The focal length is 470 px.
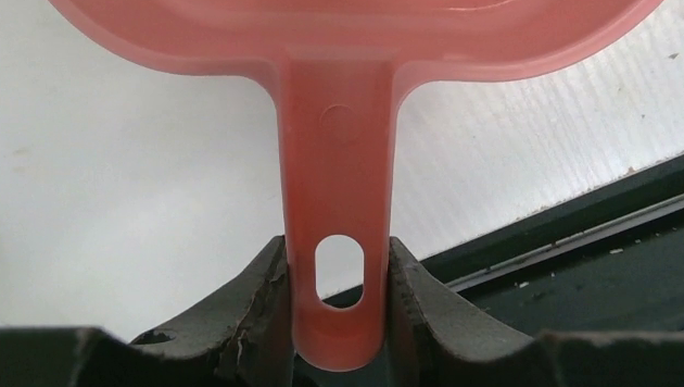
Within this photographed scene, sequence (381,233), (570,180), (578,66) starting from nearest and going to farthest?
1. (381,233)
2. (578,66)
3. (570,180)

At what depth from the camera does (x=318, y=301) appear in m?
0.126

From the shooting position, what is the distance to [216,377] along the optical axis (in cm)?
6.6

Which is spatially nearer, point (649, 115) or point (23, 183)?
point (649, 115)

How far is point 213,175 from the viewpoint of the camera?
0.731 ft

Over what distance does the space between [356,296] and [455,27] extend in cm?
16.2

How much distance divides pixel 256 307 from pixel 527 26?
87mm

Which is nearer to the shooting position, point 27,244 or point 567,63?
point 567,63

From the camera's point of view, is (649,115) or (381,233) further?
(649,115)

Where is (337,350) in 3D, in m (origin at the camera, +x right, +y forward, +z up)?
(-0.001, 0.129, -0.043)

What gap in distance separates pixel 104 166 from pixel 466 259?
182 millimetres

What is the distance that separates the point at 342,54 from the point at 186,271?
191 mm

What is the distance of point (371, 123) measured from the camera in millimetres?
105

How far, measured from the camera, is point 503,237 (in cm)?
22.1

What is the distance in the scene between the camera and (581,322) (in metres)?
0.239

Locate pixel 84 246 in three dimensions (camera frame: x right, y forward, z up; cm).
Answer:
(-14.1, 25.7, -2.9)

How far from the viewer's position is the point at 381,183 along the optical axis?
0.110 meters

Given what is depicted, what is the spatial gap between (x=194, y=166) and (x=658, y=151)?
0.657ft

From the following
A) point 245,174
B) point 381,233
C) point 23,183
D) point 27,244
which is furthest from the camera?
point 27,244

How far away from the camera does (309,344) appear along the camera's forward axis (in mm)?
129

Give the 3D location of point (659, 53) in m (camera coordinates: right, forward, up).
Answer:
(0.117, 0.170, 0.051)

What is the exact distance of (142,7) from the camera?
11.5 cm
